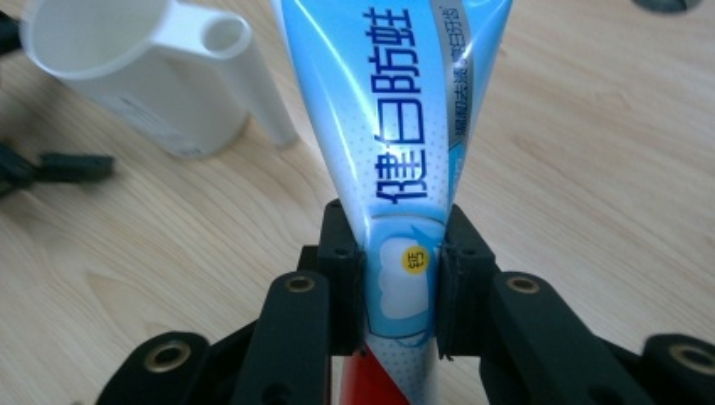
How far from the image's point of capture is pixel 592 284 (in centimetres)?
20.1

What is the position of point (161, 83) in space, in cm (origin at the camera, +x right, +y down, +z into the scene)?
(-9.5, -5.8, 17.7)

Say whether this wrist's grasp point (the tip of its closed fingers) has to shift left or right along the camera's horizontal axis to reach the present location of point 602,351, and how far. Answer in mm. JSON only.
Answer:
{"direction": "right", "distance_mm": 27}

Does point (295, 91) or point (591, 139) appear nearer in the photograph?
point (591, 139)

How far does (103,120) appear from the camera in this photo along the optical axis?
276mm

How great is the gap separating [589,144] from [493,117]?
5.9 cm

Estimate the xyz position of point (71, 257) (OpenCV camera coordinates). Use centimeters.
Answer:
(-19.0, 3.7, 24.2)

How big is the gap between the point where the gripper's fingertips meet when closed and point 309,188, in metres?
0.131

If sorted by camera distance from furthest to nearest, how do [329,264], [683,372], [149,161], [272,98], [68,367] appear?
[149,161] → [68,367] → [272,98] → [329,264] → [683,372]

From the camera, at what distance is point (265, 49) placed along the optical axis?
27.7 centimetres

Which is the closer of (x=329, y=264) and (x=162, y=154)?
(x=329, y=264)

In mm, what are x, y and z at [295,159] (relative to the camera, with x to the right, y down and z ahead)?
(-40, -28, 244)

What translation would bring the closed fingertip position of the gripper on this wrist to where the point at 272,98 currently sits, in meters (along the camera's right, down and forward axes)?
(-0.054, -0.062, 0.083)

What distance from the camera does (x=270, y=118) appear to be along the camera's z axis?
210mm

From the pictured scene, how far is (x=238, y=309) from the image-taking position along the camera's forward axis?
218 mm

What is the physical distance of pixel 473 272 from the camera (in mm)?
75

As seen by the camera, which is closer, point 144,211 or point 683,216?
point 683,216

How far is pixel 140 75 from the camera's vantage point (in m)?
0.167

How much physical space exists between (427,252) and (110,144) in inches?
10.90

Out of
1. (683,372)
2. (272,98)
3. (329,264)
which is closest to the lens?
(683,372)

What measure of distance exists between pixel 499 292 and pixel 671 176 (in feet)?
0.709

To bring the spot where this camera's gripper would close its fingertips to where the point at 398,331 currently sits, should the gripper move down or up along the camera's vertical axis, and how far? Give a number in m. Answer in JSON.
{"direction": "down", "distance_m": 0.023}

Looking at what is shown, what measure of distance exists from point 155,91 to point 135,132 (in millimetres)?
110

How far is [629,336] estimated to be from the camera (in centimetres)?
19.1

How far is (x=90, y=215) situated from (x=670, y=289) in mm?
358

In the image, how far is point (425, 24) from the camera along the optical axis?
81 millimetres

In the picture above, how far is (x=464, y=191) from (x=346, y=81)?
0.161m
